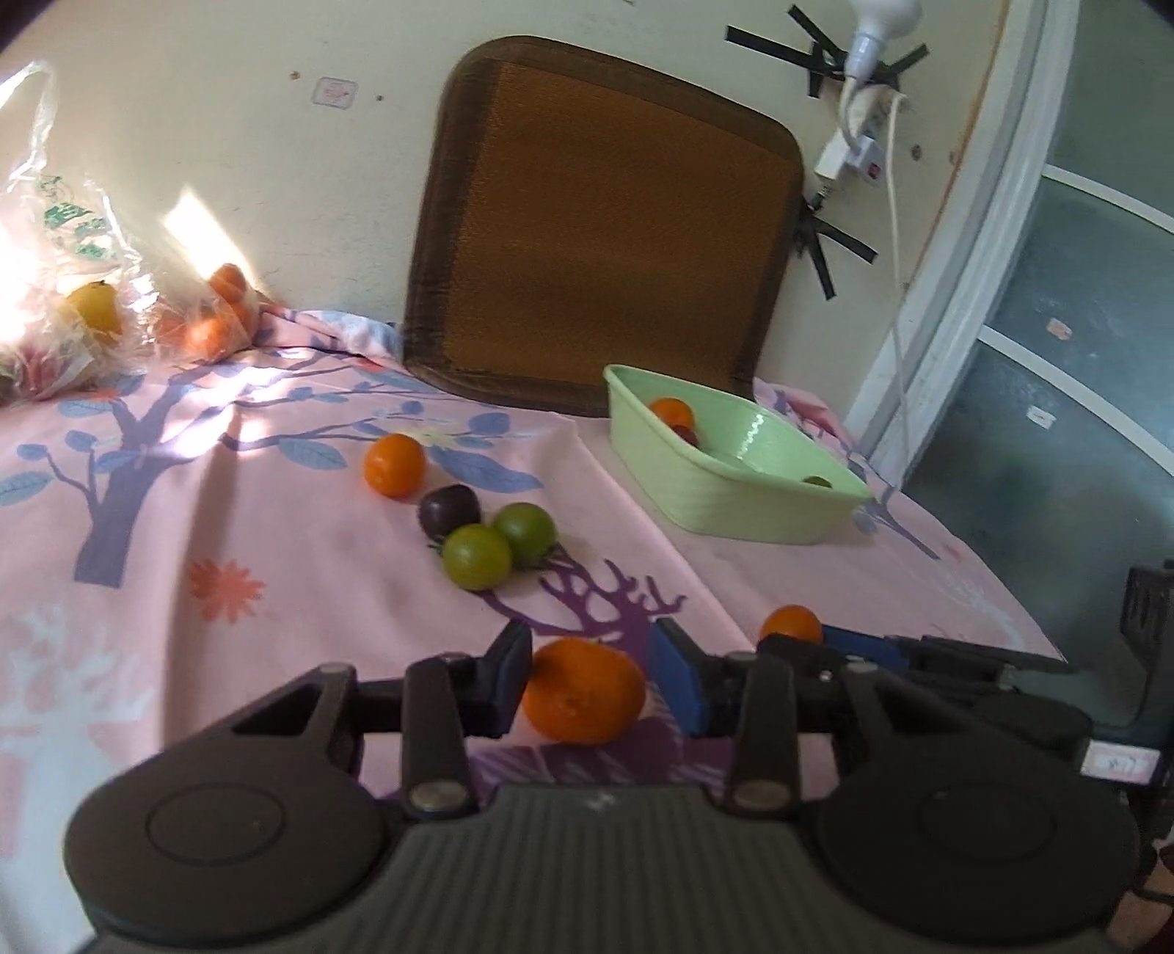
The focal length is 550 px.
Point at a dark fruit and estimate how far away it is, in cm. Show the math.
Position in the image: (450, 508)
Edge pixels: (419, 525), (476, 496)
Size in the image = sqrt((476 - 419)^2 + (525 - 496)^2) = 64 px
Actual size: about 2.9 cm
Distance = focal length * actual size / size in the image = 550 * 2.9 / 64 = 24.9 cm
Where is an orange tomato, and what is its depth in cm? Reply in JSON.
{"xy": [393, 465], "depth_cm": 24.5}
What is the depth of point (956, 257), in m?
0.605
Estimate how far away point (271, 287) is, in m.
0.381
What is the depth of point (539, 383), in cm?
45.5
